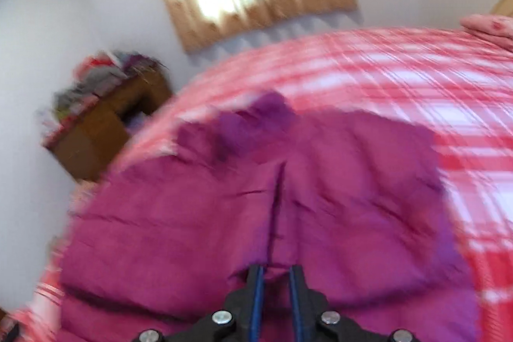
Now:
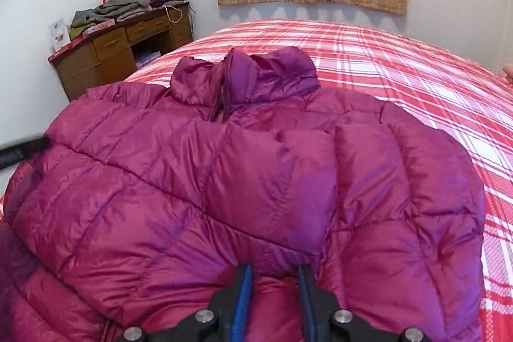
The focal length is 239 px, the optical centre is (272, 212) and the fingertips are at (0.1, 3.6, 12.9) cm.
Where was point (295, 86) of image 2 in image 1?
[274, 122]
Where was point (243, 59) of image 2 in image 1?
[229, 116]
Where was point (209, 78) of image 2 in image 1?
[206, 138]
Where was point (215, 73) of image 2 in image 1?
[210, 134]
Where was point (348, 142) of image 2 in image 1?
[322, 157]
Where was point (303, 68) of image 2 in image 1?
[278, 106]
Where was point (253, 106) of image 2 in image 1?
[244, 149]
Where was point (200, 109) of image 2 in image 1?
[206, 168]
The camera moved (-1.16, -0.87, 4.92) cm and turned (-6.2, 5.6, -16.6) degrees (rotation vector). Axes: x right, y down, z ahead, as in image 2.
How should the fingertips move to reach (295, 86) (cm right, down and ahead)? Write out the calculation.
Match in image 1: (274, 122)
Lens distortion: too large to triangulate
Depth ≈ 22.4 cm
Right of the camera ≈ 2.5 cm
Down from the camera ≈ -13.2 cm
Offset = (right, down, depth) − fingertips = (2.5, -13.2, 22.4) − (0.1, 3.6, 12.9) = (2.4, -16.8, 9.5) cm
Between the fingers? no
